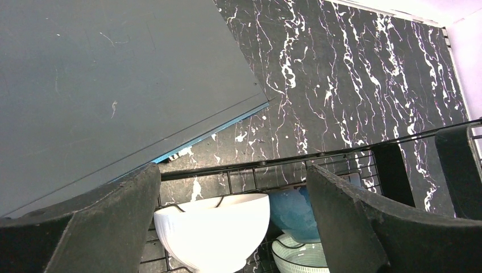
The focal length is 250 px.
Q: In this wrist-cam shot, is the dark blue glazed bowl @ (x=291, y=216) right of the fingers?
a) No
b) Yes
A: b
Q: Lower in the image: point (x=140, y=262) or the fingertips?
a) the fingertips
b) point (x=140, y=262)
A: b
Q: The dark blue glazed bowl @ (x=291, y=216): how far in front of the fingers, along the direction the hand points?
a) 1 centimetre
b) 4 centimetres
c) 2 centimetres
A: c
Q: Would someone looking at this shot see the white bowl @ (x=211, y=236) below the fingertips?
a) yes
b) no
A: a
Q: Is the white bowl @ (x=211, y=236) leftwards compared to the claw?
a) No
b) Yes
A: b
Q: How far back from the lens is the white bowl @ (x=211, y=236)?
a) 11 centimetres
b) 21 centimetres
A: b
